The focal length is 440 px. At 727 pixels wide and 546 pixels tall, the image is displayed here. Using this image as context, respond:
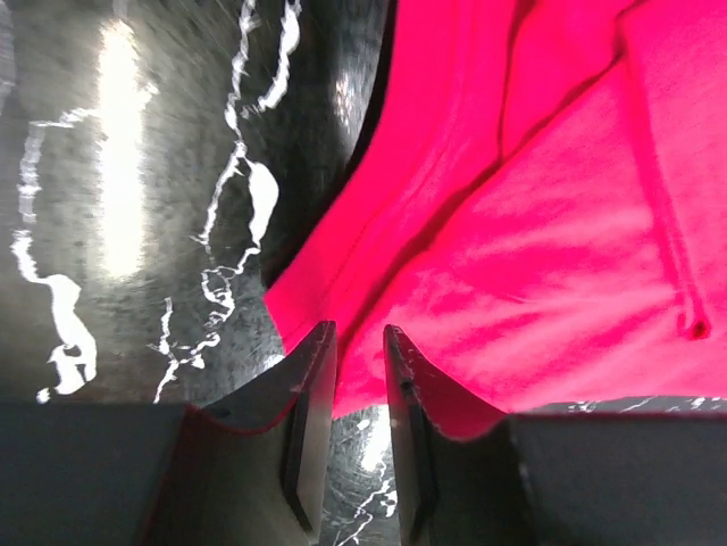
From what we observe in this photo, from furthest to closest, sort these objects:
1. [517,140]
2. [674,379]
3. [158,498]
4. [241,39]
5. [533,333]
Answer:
[674,379]
[533,333]
[517,140]
[241,39]
[158,498]

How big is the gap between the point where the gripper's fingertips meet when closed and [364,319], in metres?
0.02

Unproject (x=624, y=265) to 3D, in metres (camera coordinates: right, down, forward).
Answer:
(0.102, -0.005, 0.172)

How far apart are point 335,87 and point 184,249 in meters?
0.07

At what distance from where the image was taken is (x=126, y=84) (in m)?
0.11

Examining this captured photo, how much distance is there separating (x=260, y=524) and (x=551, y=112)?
136mm

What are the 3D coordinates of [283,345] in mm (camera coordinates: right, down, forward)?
(-32, 27, 173)

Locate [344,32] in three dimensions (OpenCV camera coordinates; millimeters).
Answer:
(-6, -66, 119)

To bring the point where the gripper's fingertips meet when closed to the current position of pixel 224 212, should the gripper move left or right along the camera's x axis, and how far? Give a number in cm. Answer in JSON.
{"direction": "left", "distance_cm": 4.2}

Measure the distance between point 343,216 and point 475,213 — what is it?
0.148ft

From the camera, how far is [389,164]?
140mm

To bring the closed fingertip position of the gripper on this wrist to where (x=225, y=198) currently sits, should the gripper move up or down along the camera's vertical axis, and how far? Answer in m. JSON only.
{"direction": "up", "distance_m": 0.044}

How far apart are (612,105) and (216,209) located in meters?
0.13

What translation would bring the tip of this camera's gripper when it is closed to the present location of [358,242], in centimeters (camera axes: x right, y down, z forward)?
(0.0, -3.1, 0.4)

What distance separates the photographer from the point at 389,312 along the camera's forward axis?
16.4 cm

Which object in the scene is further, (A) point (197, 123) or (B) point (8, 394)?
(B) point (8, 394)

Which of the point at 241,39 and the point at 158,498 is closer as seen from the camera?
the point at 158,498

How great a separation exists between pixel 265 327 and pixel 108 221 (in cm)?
6.3

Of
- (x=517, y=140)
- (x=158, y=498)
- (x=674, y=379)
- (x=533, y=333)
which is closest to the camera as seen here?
(x=158, y=498)

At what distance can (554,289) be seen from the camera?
0.548 feet

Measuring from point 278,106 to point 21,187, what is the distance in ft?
0.25

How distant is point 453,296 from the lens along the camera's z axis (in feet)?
0.54

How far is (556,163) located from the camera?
14.6cm

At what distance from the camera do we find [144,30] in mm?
109

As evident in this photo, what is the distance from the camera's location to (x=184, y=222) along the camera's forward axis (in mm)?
138

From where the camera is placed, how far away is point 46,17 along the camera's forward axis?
10.4 cm

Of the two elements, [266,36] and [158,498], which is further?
[266,36]
